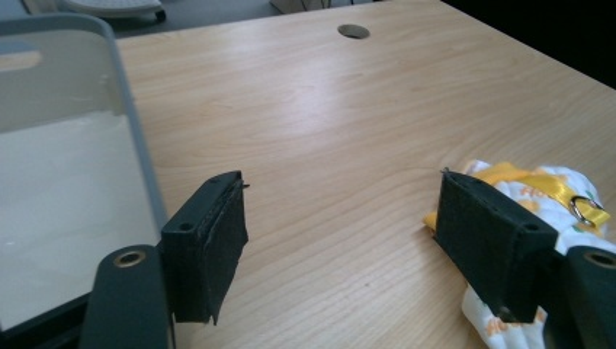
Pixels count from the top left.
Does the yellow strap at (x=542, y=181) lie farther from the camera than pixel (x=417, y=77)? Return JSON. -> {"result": false}
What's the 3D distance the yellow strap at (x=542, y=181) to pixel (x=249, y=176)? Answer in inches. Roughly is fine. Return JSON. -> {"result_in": 8}
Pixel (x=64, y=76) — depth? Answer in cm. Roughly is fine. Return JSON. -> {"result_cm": 26}
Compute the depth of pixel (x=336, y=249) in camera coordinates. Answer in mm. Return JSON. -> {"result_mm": 229}
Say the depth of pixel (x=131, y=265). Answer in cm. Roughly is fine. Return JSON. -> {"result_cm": 6}
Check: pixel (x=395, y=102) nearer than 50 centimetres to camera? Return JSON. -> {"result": true}
